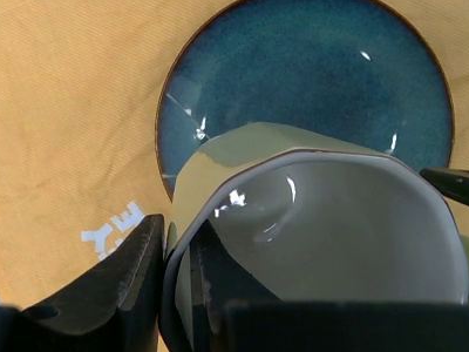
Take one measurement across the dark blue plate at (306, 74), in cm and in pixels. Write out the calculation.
True size ~ 19.6 cm
Opposite edges: (163, 95), (440, 71)
Apparent size = sqrt((440 - 163)**2 + (95 - 71)**2) = 278 px
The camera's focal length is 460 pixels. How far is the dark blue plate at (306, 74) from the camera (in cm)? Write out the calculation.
Depth = focal length * true size / apparent size = 460 * 19.6 / 278 = 32.4 cm
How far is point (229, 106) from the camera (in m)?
0.346
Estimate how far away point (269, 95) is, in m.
0.345
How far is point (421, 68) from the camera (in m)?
0.323
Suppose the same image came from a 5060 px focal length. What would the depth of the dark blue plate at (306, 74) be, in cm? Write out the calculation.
Depth = focal length * true size / apparent size = 5060 * 19.6 / 278 = 356.7 cm
